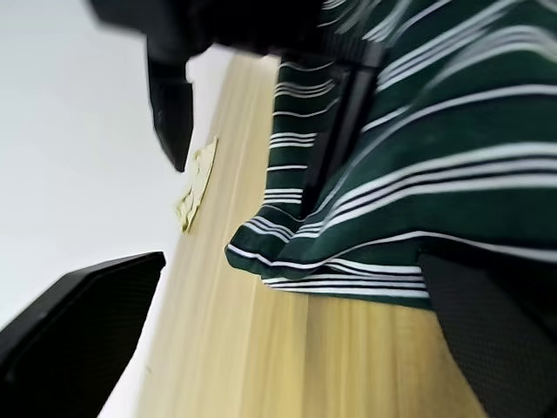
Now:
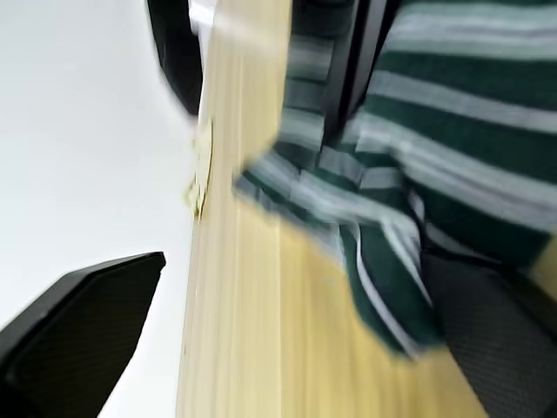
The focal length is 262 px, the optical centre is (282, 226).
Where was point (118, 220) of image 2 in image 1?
[92, 234]
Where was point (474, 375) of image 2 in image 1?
on the gripper
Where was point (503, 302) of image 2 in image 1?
on the gripper
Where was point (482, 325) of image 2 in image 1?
on the gripper
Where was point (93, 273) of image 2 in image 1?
on the gripper
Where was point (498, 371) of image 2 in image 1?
on the gripper
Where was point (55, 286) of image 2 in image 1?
on the gripper
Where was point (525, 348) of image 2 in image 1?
on the gripper
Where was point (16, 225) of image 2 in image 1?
out of view
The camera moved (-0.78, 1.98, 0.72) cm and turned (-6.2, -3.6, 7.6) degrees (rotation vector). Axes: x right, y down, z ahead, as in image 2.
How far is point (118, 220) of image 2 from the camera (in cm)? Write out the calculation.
Same point in image 1: (92, 234)
Lens distortion: small
Without the rotation = (92, 234) rotated by (6.2, 3.6, -7.6) degrees = (117, 229)
Shift in y = 229 - 220 = 9 px, too small to triangulate
Depth by eye: about 60.4 cm
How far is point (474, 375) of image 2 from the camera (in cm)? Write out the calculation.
Same point in image 1: it moves with the camera, so can't triangulate
Depth by eye: about 6.4 cm
